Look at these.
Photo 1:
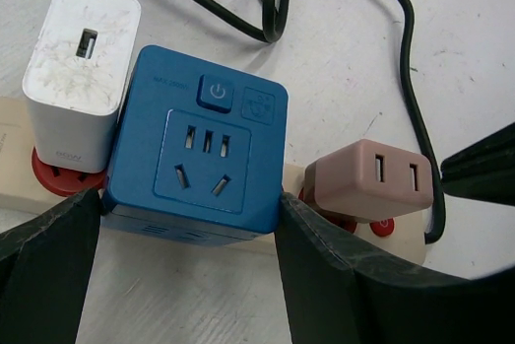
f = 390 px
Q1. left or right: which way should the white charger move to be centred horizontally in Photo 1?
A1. right

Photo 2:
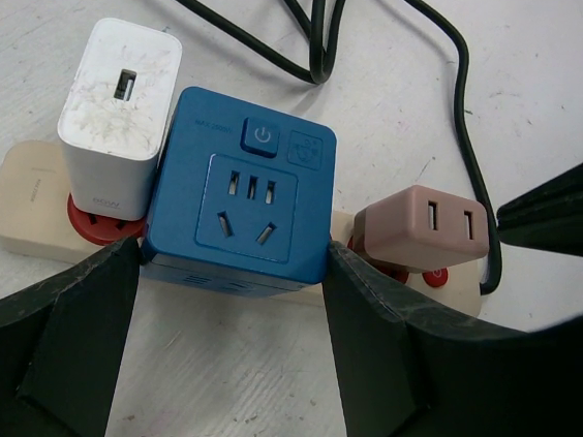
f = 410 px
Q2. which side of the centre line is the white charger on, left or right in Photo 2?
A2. left

